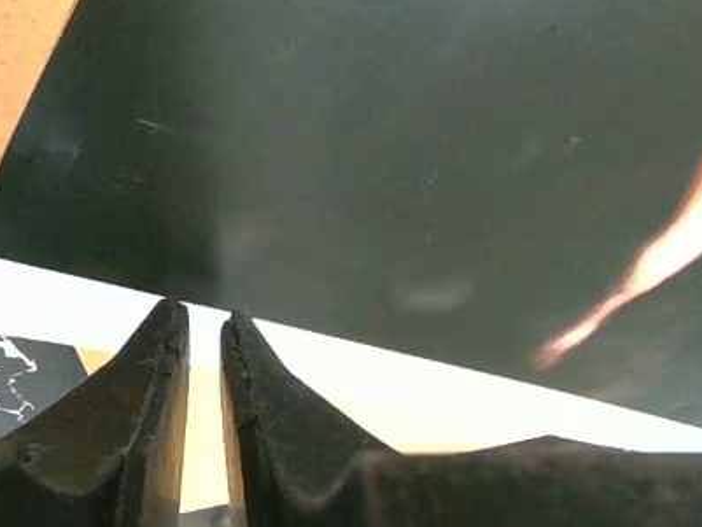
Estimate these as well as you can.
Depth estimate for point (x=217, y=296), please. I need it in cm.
15.9 centimeters.
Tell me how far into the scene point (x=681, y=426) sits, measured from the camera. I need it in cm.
26.6 centimeters.
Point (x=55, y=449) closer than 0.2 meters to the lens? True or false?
True.
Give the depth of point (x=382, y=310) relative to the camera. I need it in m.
0.177 meters.
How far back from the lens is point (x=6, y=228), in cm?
13.1 centimeters.
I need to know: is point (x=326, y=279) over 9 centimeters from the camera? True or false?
True.
